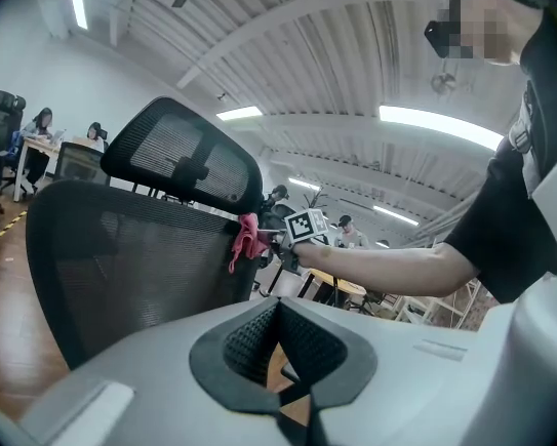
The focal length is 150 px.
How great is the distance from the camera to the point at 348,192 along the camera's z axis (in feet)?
14.069

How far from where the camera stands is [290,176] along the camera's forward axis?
480.7 centimetres

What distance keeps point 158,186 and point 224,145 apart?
0.157 meters

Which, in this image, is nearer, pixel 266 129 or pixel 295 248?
pixel 295 248

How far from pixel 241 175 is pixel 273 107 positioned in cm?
306.5

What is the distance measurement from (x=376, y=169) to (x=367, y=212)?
1.547 m

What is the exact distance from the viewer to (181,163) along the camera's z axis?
0.240m

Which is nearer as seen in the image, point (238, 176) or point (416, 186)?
point (238, 176)

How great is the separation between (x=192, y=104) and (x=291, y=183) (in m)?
3.356

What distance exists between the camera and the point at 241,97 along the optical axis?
2.583 meters

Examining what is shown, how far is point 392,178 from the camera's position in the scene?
106.42 inches

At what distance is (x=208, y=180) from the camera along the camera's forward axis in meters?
0.303

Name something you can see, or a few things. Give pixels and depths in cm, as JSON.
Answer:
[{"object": "cloth", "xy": [248, 240], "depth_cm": 41.7}, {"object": "headrest", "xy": [184, 162], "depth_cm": 24.4}]

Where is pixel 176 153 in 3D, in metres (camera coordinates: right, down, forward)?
(-0.174, -0.121, 0.225)

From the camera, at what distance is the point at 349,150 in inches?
108.99

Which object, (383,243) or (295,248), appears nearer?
(295,248)

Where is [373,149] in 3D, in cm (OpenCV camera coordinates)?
(167.9, -130.3, 233.4)

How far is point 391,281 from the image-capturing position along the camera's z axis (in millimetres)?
271
